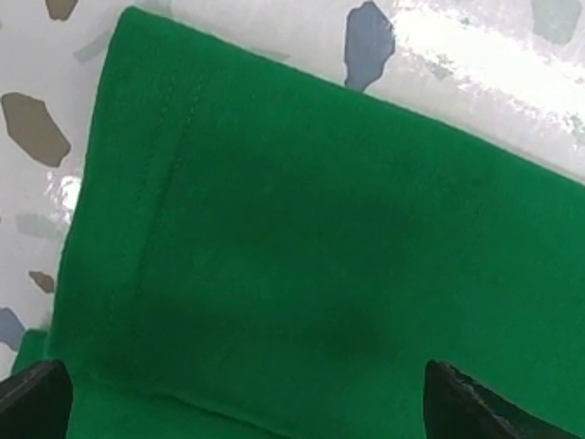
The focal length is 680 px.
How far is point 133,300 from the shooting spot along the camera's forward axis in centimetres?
17.6

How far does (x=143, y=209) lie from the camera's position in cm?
17.0

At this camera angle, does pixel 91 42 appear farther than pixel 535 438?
Yes

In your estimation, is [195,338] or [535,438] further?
[195,338]

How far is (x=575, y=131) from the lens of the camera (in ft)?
0.55

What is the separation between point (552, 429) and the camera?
0.10m

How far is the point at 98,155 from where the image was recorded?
0.17m

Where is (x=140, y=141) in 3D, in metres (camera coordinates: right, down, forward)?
(-0.037, -0.019, 0.165)

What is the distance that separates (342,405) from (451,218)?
57 mm

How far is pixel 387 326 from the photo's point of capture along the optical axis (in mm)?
176

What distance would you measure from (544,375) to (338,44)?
100mm

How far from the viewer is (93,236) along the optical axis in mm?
172

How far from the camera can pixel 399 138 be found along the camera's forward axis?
6.57 inches

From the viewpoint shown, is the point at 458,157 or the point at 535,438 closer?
the point at 535,438

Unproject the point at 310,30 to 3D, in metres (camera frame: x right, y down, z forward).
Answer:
(0.004, -0.045, 0.165)

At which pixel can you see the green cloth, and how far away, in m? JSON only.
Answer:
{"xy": [410, 277], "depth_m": 0.174}

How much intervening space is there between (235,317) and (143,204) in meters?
0.04

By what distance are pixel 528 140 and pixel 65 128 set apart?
0.12 meters
